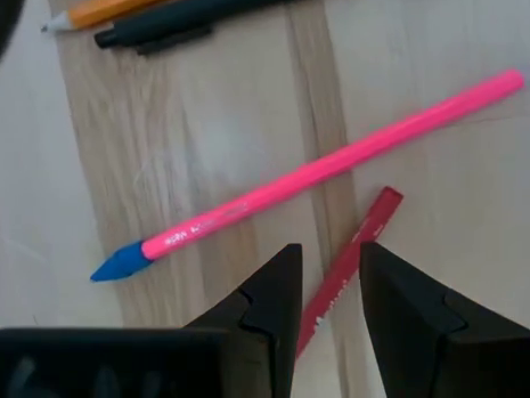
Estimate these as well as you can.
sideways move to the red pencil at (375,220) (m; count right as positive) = 0.019
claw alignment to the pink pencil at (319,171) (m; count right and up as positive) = (-0.002, 0.017)
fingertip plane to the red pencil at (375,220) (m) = 0.031
